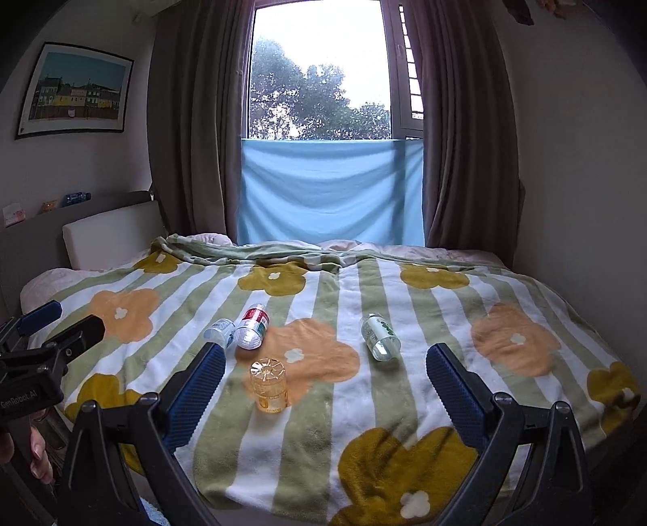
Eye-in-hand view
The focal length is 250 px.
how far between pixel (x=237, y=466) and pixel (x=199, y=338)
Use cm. Approx. 36.0 cm
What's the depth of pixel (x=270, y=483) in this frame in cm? Approx. 24.6 cm
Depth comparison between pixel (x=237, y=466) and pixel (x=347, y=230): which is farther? Pixel (x=347, y=230)
